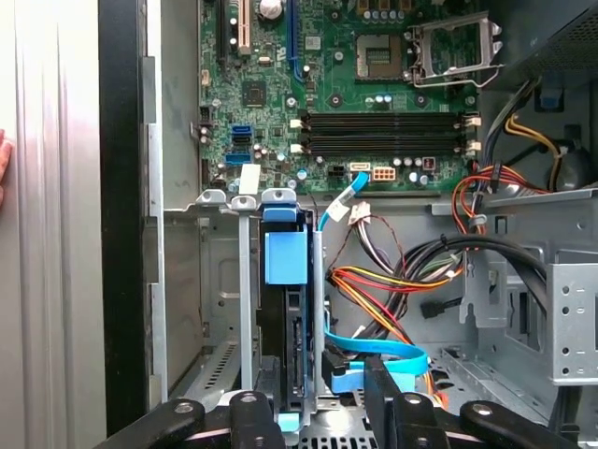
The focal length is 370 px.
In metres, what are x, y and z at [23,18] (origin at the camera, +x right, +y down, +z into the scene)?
(-0.258, -0.198, 0.344)

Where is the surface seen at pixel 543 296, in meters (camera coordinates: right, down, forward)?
(0.146, 0.040, 0.219)

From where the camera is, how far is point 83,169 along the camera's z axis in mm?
345

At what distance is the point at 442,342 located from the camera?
0.342m

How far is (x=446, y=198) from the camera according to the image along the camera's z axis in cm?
33.4

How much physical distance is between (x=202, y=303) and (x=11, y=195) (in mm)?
207

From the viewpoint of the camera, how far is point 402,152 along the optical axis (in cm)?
31.8

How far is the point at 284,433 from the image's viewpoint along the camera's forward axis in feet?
0.607

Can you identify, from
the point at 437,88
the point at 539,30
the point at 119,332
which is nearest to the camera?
the point at 119,332

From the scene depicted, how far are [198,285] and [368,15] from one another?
0.278 m

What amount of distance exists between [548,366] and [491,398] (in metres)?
0.073

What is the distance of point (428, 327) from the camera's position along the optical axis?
1.122ft

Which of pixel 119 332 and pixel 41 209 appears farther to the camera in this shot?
pixel 41 209

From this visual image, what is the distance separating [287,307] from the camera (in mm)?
191

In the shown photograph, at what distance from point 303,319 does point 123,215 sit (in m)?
0.101

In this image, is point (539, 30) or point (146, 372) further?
point (539, 30)

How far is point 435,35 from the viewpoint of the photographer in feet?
1.046

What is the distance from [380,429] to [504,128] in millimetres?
277

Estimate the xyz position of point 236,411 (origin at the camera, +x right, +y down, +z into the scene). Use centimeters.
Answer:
(-1.7, 4.9, 9.9)

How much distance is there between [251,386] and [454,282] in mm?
223

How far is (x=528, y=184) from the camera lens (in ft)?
0.926

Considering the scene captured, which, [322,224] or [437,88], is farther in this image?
[437,88]

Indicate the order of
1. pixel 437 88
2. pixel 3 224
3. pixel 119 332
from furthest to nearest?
1. pixel 3 224
2. pixel 437 88
3. pixel 119 332
